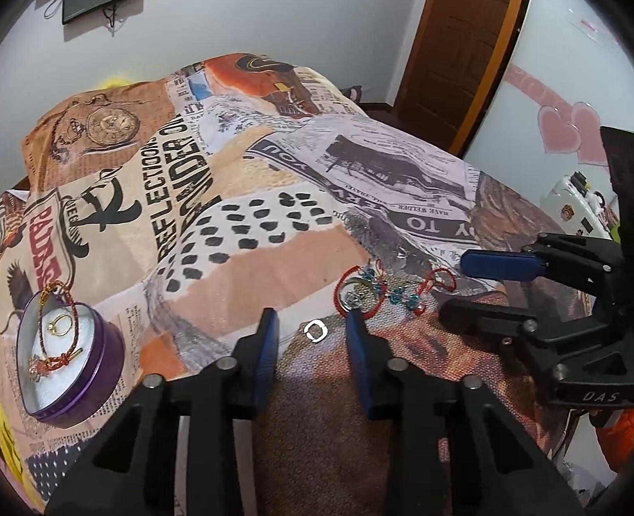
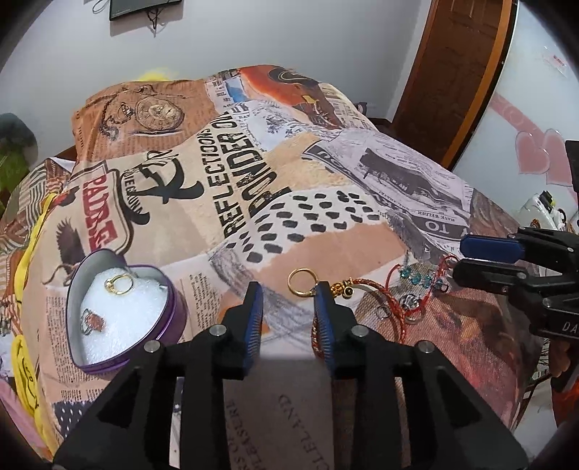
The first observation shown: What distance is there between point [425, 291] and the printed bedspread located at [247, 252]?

About 10.8 cm apart.

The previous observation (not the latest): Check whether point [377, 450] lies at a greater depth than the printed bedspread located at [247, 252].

No.

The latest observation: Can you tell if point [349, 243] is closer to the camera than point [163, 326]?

No.

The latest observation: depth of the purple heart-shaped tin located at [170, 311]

12.2 cm or so.

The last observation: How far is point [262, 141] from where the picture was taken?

Approximately 28.3 cm.

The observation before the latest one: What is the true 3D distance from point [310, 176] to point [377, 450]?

That's roughly 19.1 cm.

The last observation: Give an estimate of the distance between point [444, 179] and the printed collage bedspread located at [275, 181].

Straight line: 28.8 cm.

